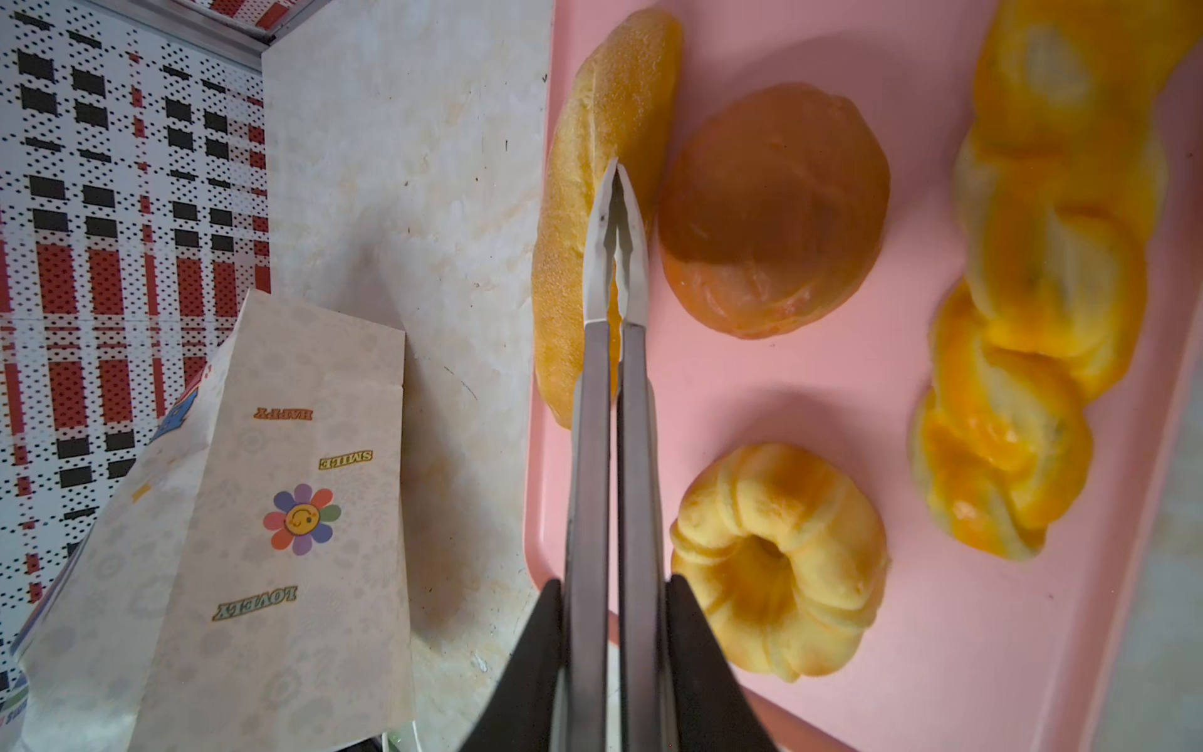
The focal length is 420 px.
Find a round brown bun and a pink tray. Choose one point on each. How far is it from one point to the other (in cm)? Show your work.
Round brown bun: at (774, 199), depth ~ 15.5 cm
Pink tray: at (979, 667), depth ~ 16.7 cm
Offset across the image ~ 19.0 cm
Depth offset = 16.7 - 15.5 = 1.2 cm
Distance = sqrt(offset across the image**2 + depth offset**2) = sqrt(19.0**2 + 1.2**2) = 19.0 cm
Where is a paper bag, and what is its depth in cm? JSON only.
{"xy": [219, 625], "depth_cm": 22.2}
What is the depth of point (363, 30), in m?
0.389
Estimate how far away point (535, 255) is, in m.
0.215
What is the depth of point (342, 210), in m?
0.430
